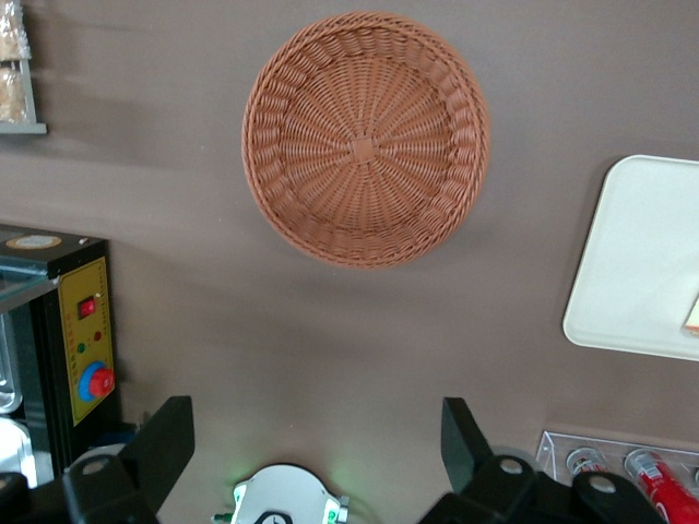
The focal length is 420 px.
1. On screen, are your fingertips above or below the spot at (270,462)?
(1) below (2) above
(2) above
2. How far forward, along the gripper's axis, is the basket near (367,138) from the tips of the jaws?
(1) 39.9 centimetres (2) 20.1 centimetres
(1) 39.9 centimetres
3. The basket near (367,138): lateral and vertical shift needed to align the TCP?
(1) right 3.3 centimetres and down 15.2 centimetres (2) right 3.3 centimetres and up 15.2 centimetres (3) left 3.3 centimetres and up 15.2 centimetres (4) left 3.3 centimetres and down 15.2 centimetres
(2) right 3.3 centimetres and up 15.2 centimetres
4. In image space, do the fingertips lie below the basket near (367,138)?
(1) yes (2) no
(1) yes
